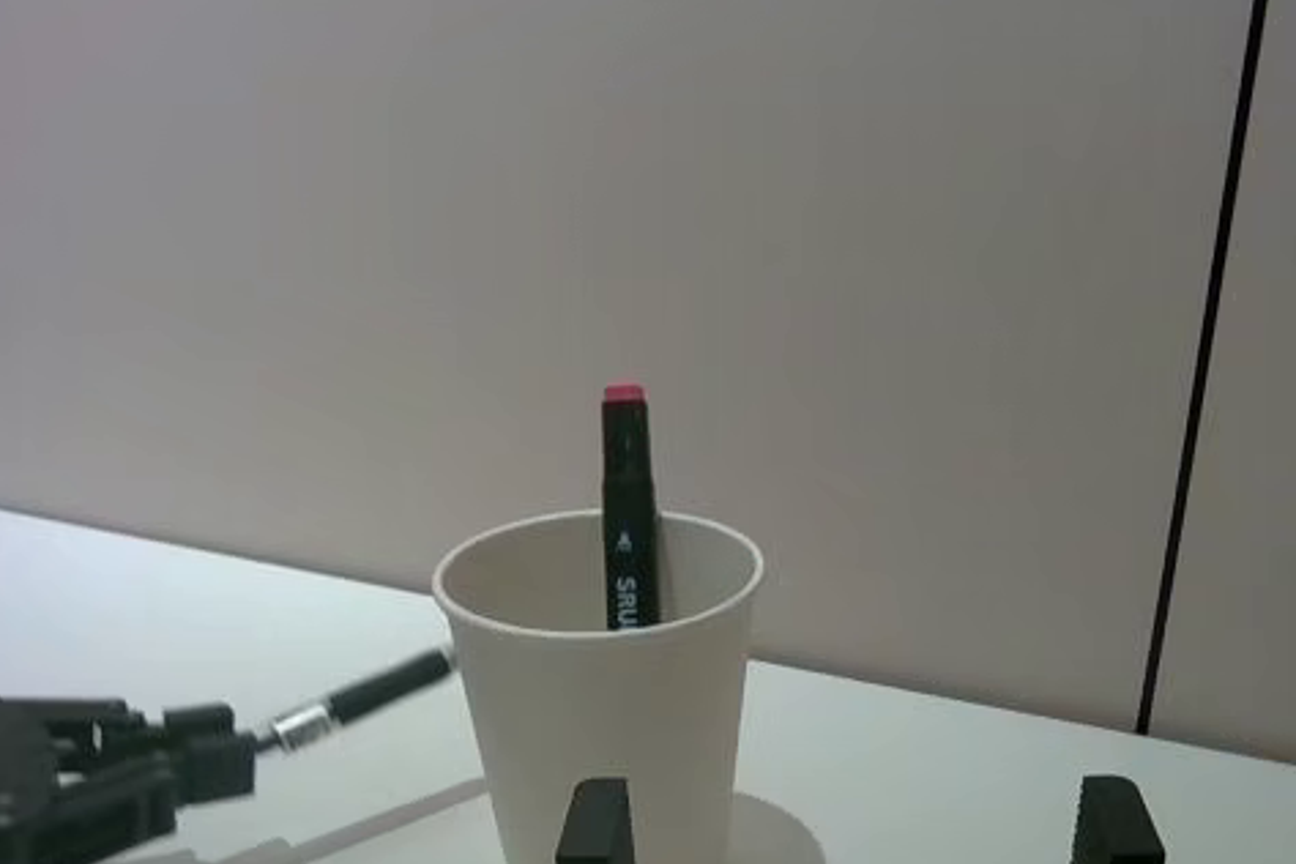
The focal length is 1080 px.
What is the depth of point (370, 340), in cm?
49.9
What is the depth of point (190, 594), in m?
0.533
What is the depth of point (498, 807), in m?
0.300
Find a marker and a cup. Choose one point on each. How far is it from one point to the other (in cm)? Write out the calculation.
Marker: at (627, 488), depth ≈ 31.4 cm
Cup: at (572, 701), depth ≈ 26.1 cm
Offset across the image ≈ 5.7 cm
Depth offset = 31.4 - 26.1 = 5.3 cm
Straight-line distance = sqrt(offset across the image^2 + depth offset^2) = sqrt(5.7^2 + 5.3^2) = 7.8 cm
